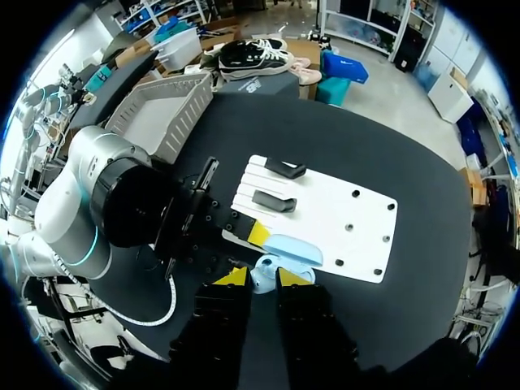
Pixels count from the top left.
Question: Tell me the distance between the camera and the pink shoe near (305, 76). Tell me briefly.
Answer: About 24.4in.

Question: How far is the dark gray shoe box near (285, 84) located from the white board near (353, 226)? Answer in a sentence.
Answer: The distance is about 22.2in.

